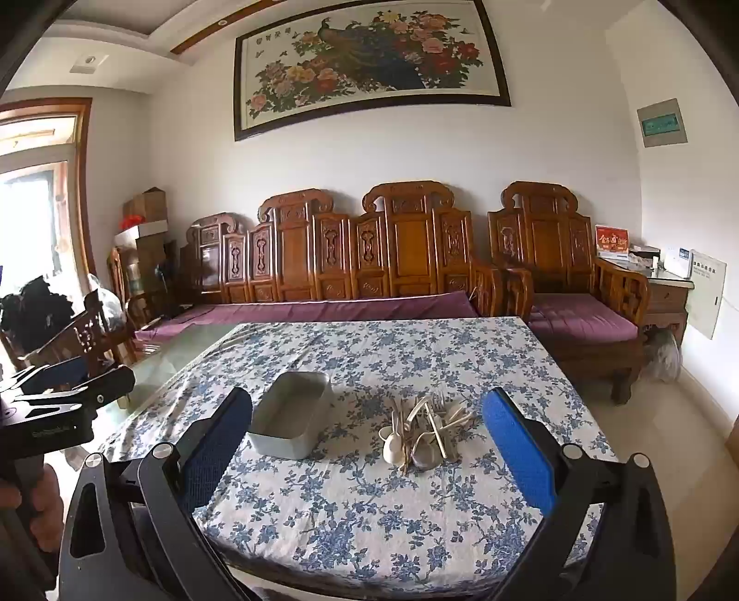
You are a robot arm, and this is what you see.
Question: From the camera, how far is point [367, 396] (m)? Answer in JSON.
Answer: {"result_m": 0.60}

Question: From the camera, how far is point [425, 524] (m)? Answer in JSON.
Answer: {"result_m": 0.30}

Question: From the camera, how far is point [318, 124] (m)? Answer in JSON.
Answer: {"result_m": 1.49}

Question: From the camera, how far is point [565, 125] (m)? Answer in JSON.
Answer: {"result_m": 1.17}

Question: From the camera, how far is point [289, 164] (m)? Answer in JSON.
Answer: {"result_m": 1.61}

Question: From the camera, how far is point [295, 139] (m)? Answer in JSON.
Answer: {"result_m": 1.54}

